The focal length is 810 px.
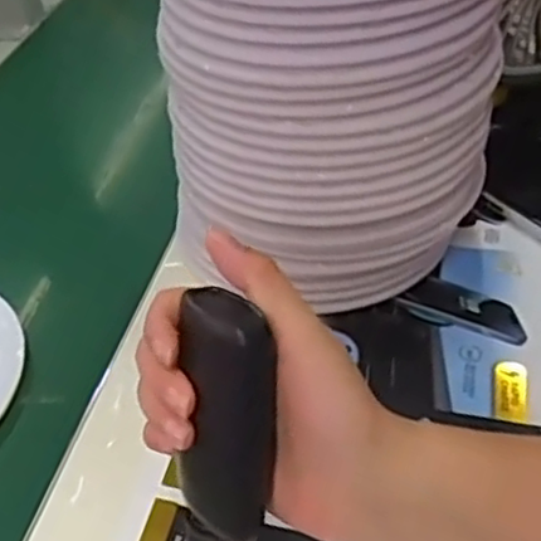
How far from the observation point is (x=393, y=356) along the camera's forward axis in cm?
51.5

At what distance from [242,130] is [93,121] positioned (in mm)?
483

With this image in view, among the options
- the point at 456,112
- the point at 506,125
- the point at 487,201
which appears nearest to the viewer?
the point at 456,112

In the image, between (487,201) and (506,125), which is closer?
(487,201)

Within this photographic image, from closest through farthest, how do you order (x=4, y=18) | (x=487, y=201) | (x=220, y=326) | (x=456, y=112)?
(x=220, y=326)
(x=456, y=112)
(x=487, y=201)
(x=4, y=18)

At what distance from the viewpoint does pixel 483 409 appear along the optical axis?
1.569ft

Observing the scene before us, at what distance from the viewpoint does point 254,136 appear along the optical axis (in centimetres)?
51.0

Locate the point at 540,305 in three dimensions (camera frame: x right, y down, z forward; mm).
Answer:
(165, 20, 529)

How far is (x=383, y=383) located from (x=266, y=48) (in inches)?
8.37

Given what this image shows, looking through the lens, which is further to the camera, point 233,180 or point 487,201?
point 487,201

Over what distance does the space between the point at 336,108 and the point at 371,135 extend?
0.028m

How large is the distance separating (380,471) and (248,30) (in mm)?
278

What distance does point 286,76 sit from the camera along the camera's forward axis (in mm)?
493

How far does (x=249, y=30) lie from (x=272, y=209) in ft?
0.388

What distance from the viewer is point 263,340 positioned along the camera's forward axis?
1.026 ft

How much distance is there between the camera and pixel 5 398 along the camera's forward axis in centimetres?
50.9

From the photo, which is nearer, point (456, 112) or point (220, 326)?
point (220, 326)

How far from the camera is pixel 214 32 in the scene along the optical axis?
48.3cm

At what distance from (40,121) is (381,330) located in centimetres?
53.4

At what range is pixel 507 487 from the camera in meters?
0.333

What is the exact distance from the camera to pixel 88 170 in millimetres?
930

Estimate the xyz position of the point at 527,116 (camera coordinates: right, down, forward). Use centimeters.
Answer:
(20.2, -12.3, 65.7)

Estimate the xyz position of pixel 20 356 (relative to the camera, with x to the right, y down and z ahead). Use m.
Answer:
(-0.165, 0.057, 0.529)
